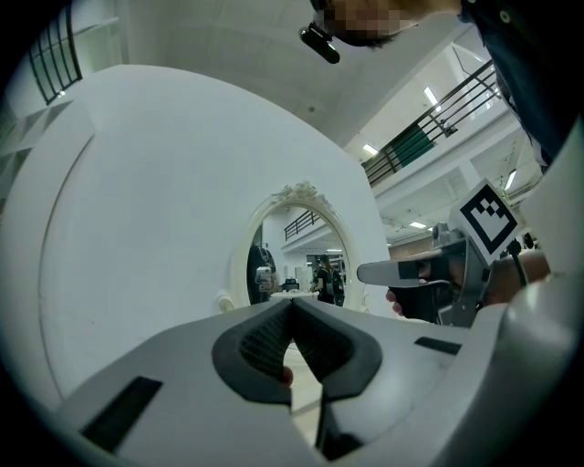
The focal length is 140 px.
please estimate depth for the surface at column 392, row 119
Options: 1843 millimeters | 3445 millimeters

1843 millimeters

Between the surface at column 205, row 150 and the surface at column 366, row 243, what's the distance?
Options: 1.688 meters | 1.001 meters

1.001 meters

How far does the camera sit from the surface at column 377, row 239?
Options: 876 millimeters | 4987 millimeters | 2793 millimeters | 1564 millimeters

876 millimeters

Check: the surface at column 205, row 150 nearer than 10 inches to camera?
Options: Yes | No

No

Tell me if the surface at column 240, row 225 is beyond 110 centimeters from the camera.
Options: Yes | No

No

